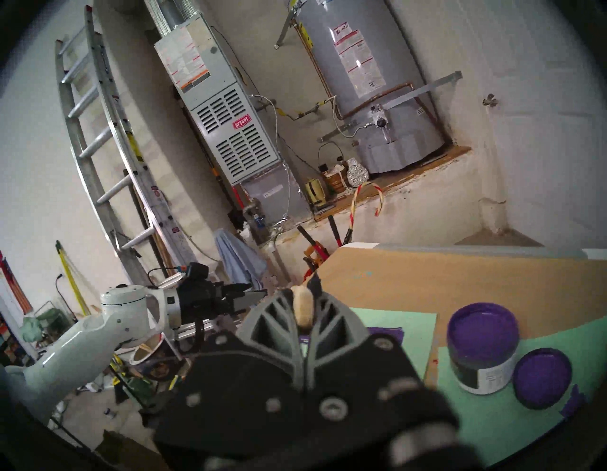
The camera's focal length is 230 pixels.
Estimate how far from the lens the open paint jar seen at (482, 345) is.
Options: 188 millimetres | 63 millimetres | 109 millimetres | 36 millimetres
188 millimetres
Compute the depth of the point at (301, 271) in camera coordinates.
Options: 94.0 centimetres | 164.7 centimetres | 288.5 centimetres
164.7 centimetres
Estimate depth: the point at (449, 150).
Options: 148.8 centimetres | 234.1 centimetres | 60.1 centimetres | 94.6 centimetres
148.8 centimetres
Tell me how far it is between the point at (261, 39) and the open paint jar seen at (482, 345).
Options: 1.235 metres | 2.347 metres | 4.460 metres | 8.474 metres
2.347 metres
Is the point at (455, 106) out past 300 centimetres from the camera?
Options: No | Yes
No
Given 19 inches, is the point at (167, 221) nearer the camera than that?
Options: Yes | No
No
